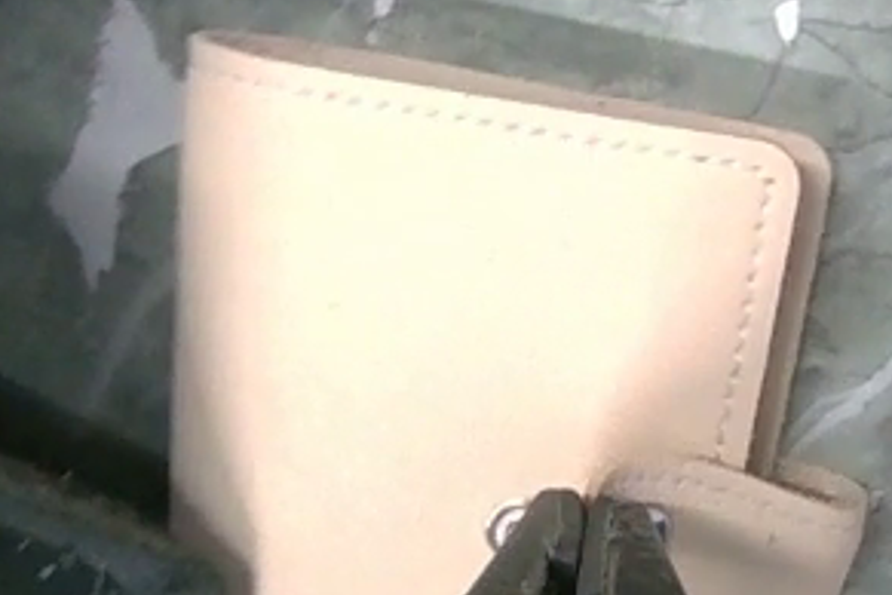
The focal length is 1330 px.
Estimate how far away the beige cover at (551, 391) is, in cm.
16.1
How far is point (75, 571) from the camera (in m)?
0.153
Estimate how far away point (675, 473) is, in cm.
15.5
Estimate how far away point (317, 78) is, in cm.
14.9
